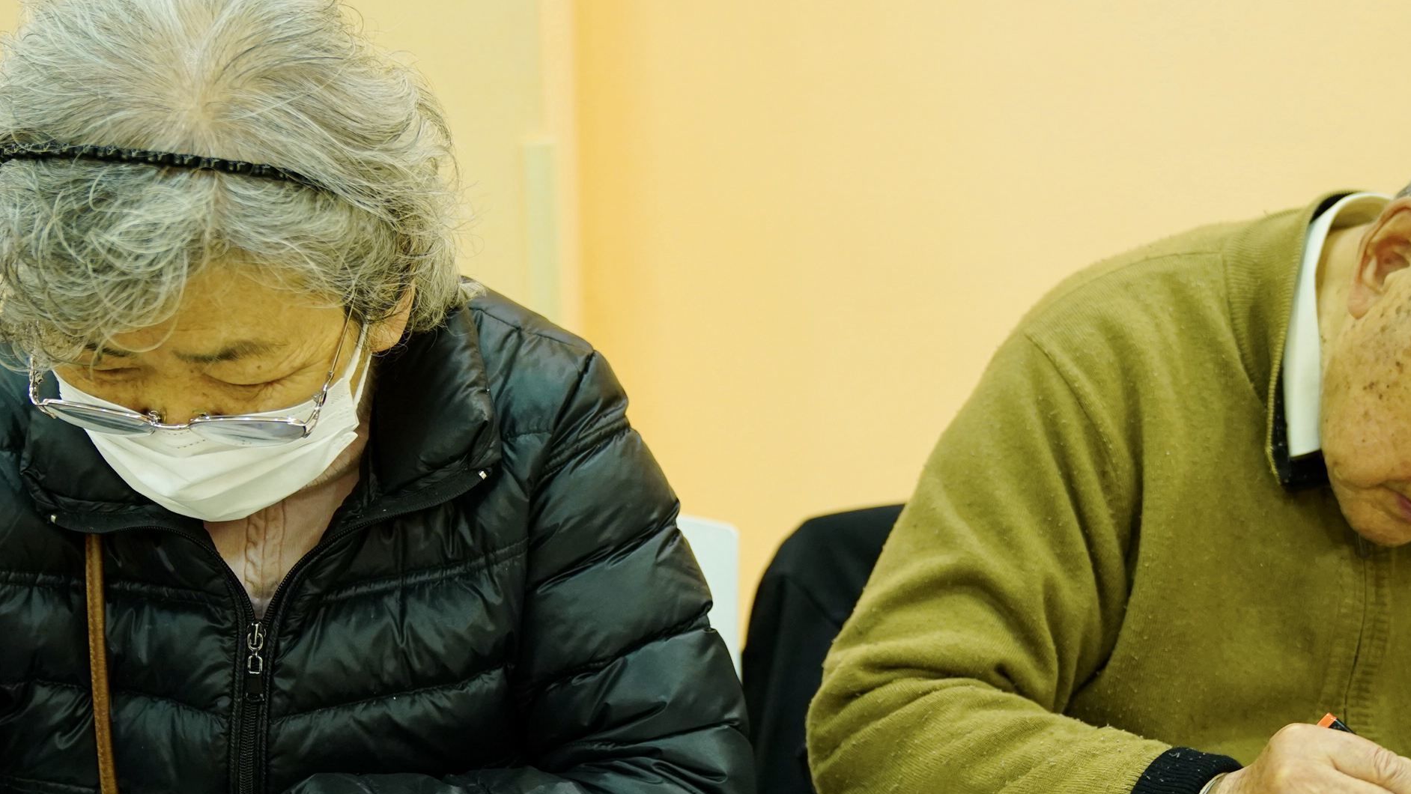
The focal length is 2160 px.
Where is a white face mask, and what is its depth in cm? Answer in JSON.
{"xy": [231, 463], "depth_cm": 98.0}
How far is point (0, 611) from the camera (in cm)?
105.5
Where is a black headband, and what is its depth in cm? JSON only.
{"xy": [143, 159], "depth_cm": 89.7}
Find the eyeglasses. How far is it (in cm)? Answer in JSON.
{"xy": [206, 422], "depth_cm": 96.4}
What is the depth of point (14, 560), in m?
1.05
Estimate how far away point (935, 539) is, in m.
1.19
